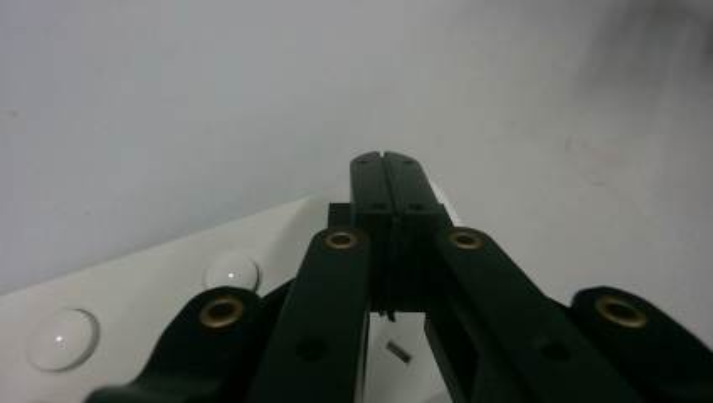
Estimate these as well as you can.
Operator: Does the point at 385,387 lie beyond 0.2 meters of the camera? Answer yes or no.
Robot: No
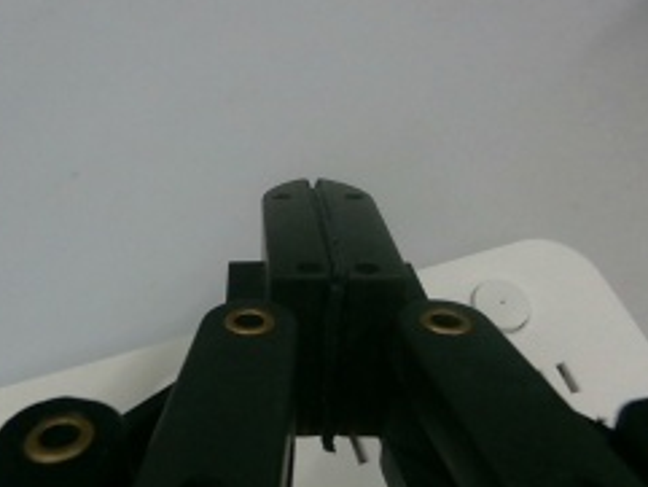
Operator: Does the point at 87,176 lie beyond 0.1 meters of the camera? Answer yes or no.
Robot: Yes
